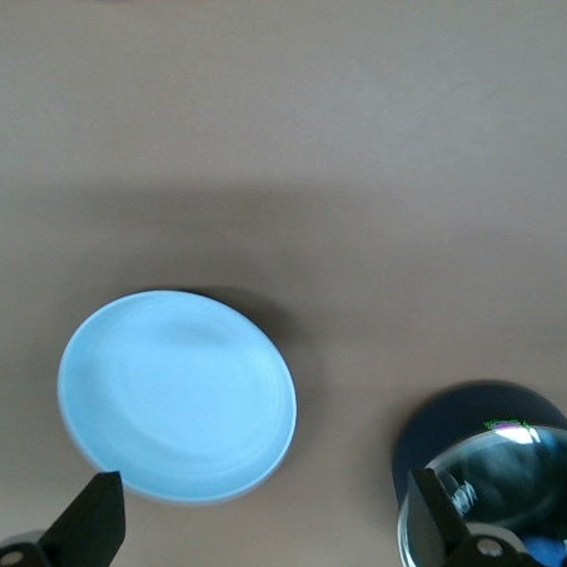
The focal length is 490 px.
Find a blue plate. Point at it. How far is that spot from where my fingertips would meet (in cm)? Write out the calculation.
Where the fingertips would meet: at (266, 478), depth ~ 16.4 cm
Blue plate: at (177, 393), depth ~ 42.3 cm
Ahead = object depth - fingertip depth = 42.3 - 16.4 = 25.9 cm
Right of the fingertips ~ -9.5 cm
Down from the fingertips ~ 2.0 cm
Straight-line distance = sqrt(ahead**2 + right**2 + down**2) = sqrt(25.9**2 + (-9.5)**2 + 2.0**2) = 27.7 cm
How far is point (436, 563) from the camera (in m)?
0.116
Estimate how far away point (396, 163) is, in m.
0.363
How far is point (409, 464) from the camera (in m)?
0.361
